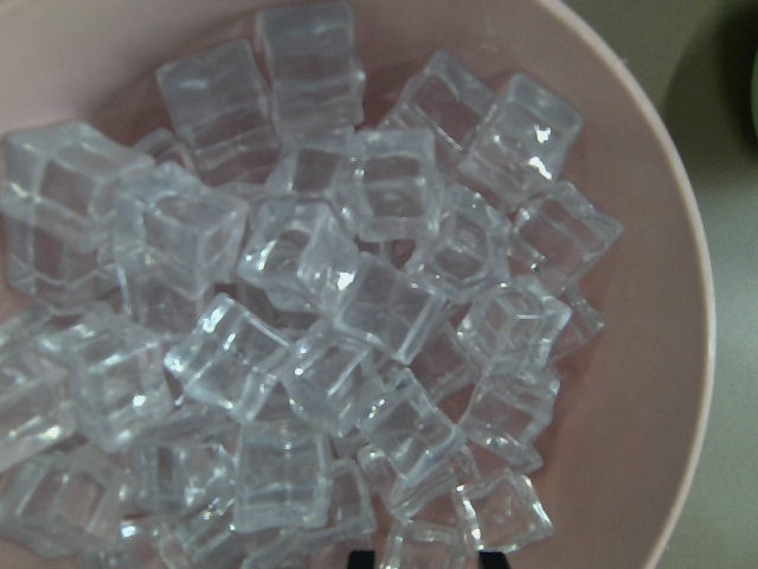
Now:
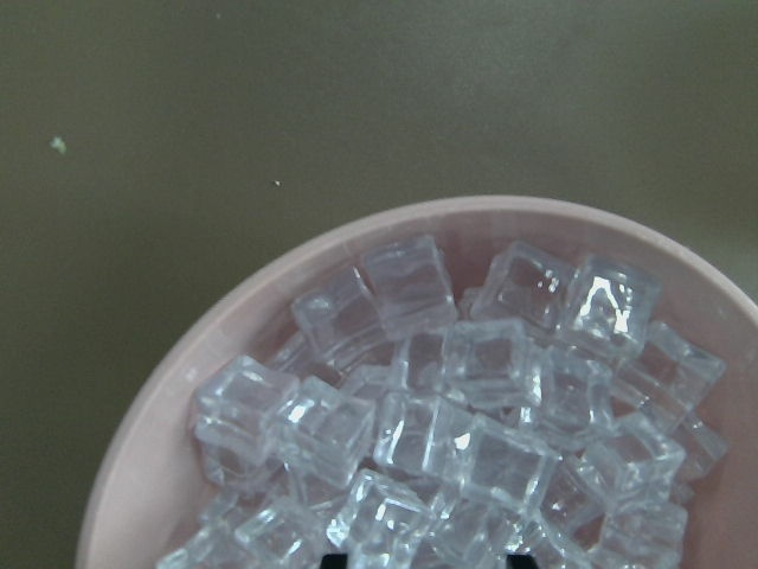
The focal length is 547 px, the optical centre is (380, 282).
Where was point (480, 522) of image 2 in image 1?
[349, 367]
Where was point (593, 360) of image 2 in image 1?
[496, 210]
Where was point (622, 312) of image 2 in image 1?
[535, 153]
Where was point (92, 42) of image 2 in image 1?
out of view
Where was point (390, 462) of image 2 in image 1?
[255, 279]
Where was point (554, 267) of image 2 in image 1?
[475, 90]
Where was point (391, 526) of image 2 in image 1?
[244, 360]
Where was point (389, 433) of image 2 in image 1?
[258, 249]
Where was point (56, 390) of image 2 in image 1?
out of view
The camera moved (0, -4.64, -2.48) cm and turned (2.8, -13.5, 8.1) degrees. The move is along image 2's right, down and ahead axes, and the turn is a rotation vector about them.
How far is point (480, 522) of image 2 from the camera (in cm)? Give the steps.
In image 1: (349, 367)
Lens distortion: small
Corrected for the turn = (349, 367) rotated by (-2.8, 13.5, -8.1) degrees = (494, 391)
Shift in y = 391 − 522 = -131 px
Pixels from centre = 391 − 282 = 109 px
Depth = (focal length × move down − pixels from centre × move ahead) ÷ shift = (547 × (-4.64) − 109 × (-2.48)) ÷ (-131) = (-2538.08 − (-270.32)) ÷ (-131) = -2267.76 ÷ (-131) = 17.3 cm
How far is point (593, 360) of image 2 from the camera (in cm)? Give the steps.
In image 1: (496, 210)
Lens distortion: small
Corrected for the turn = (496, 210) rotated by (-2.8, 13.5, -8.1) degrees = (628, 206)
Shift in y = 206 − 360 = -154 px
Pixels from centre = 206 − 282 = -76 px
Depth = (focal length × move down − pixels from centre × move ahead) ÷ shift = (547 × (-4.64) − (-76) × (-2.48)) ÷ (-154) = (-2538.08 − 188.48) ÷ (-154) = -2726.56 ÷ (-154) = 17.7 cm
